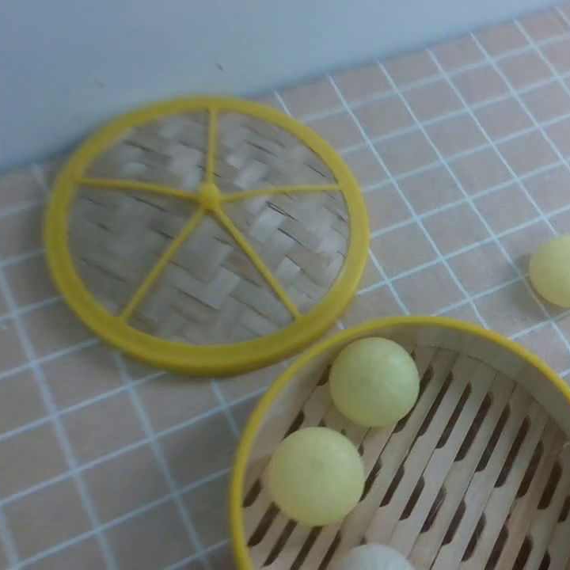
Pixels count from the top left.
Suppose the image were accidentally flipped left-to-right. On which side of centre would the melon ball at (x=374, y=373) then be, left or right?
left
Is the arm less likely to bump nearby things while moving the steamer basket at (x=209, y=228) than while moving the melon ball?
no
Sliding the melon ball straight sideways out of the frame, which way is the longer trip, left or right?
left
